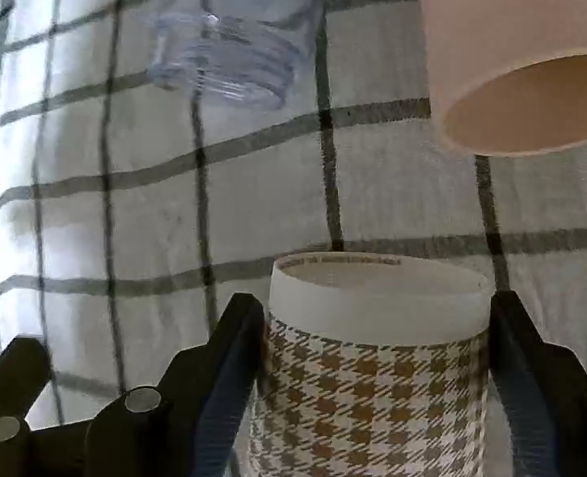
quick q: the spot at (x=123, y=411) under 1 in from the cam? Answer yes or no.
no

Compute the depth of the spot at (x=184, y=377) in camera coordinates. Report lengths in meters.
Around 0.089 m.

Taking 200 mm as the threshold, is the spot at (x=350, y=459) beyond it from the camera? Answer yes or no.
no

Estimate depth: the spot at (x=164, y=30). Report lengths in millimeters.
163 mm from the camera.

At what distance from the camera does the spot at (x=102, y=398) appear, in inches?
Approximately 9.5 in.

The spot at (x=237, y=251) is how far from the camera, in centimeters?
Around 20.9 cm.

